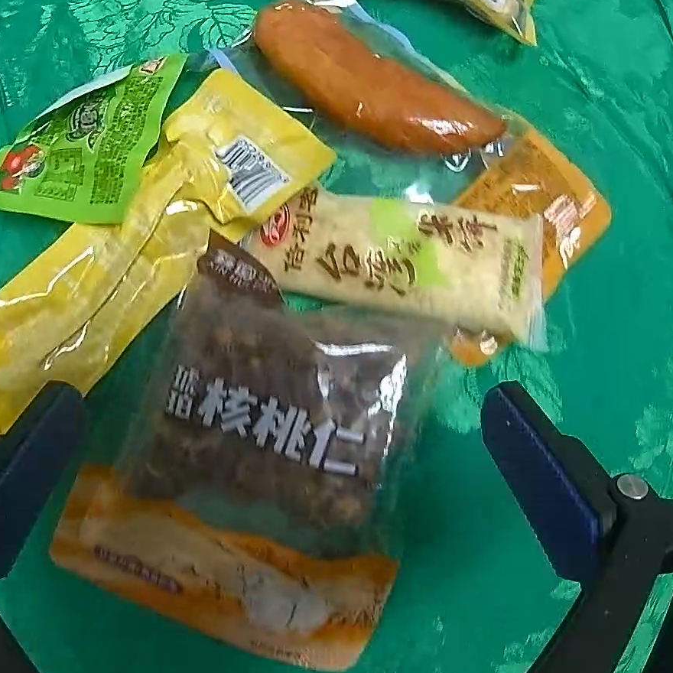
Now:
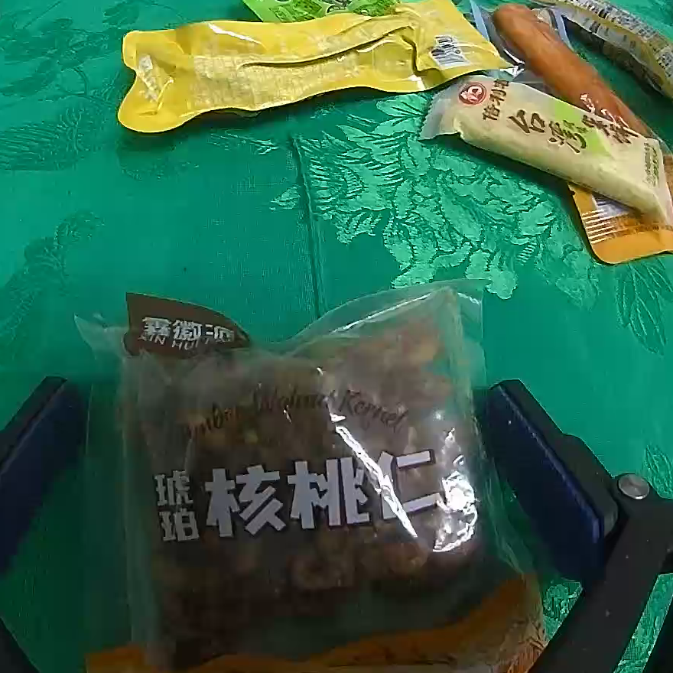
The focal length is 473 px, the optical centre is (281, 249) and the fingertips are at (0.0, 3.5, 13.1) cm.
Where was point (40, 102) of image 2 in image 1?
out of view
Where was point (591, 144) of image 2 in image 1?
[423, 272]
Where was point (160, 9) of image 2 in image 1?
out of view
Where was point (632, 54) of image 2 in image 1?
out of view
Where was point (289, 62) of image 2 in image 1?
[84, 319]
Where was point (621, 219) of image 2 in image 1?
[475, 333]
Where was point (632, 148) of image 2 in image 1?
[484, 256]
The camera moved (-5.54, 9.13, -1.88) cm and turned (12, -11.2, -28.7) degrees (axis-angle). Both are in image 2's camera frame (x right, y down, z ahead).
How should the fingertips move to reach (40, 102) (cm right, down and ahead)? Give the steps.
Same point in image 1: out of view, so can't triangulate
Estimated depth ≈ 18.8 cm
Right of the camera ≈ -11.0 cm
Down from the camera ≈ -6.7 cm
Offset = (right, down, depth) − fingertips = (-11.0, -6.7, 18.8) − (0.0, 3.5, 13.1) = (-11.0, -10.2, 5.7) cm
Between the fingers? no
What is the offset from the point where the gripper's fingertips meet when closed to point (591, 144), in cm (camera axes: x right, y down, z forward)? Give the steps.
Same point in image 1: (423, 272)
Lens distortion: large, but it mostly cancels out here
Corrected for the turn = (423, 272) rotated by (-12, 11.2, 28.7) degrees = (478, 476)
Shift in y = 476 − 144 = 332 px
Pixels from centre = 476 − 249 = 227 px
Depth = (focal length × move down − pixels from centre × move ahead) / shift = (473 × 9.13 − 227 × (-1.88)) / 332 = (4318.49 − (-426.76)) / 332 = 4745.25 / 332 = 14.3 cm
Right of the camera ≈ 11.4 cm
Down from the camera ≈ -3.8 cm
Offset = (right, down, depth) − fingertips = (11.4, -3.8, 14.3) − (0.0, 3.5, 13.1) = (11.4, -7.3, 1.2) cm
Between the fingers? no
